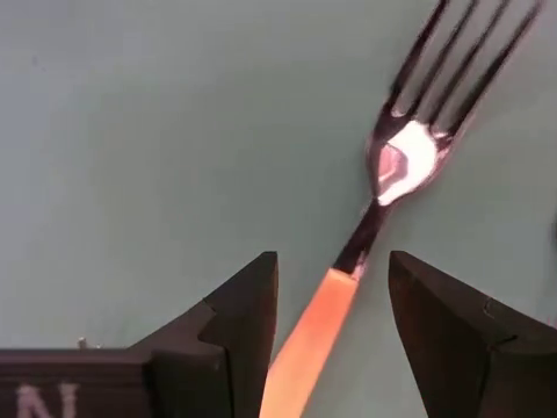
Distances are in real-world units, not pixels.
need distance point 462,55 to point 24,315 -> The distance is about 0.201 m.
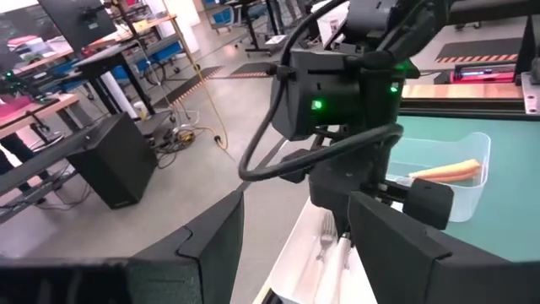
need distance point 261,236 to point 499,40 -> The distance is about 2.891 m.
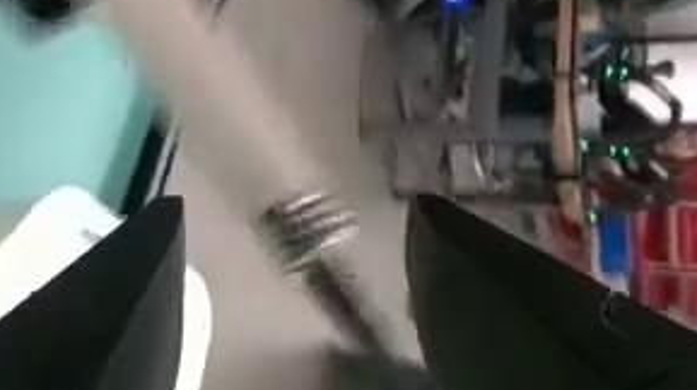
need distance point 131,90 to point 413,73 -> The distance is about 3.278 m.
